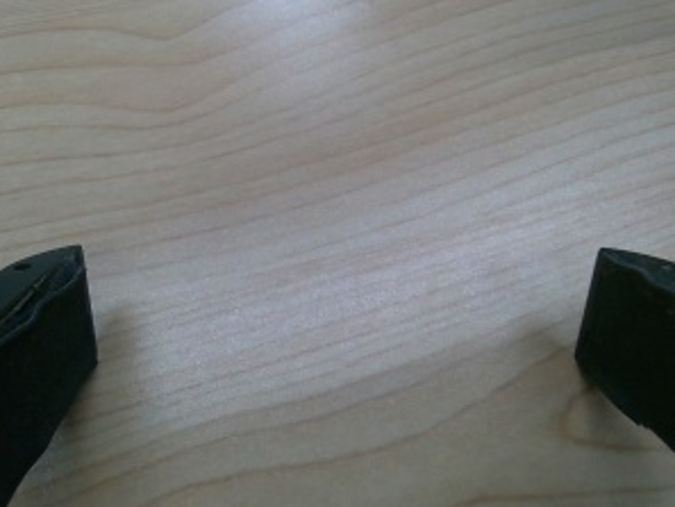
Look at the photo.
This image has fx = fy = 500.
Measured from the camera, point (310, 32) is 13.8 cm away.
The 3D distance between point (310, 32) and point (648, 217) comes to 9.7 cm.
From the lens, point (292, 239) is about 11.3 cm away.
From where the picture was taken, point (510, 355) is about 10.7 cm away.
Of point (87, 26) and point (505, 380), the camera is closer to point (505, 380).
